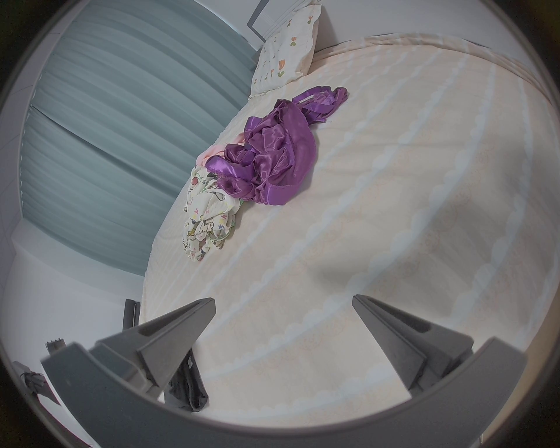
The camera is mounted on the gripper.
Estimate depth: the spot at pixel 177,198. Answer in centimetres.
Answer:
~112.9 centimetres
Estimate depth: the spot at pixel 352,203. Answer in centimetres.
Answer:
~16.0 centimetres
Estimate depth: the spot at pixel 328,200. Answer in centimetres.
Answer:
~18.3 centimetres
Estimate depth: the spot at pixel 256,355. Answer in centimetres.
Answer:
~15.6 centimetres
